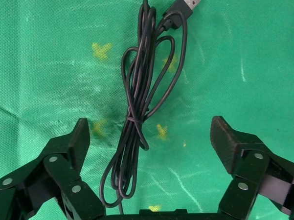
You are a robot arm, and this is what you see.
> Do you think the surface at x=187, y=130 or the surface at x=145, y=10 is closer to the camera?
surface at x=145, y=10
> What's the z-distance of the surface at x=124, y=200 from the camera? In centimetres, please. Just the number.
18.8
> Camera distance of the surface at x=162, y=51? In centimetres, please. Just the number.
17.0
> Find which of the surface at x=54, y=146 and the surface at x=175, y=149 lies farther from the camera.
surface at x=175, y=149
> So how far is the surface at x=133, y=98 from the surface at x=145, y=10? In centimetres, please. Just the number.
6.2
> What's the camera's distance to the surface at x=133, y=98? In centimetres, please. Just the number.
15.7
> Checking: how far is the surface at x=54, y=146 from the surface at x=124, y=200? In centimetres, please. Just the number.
10.3
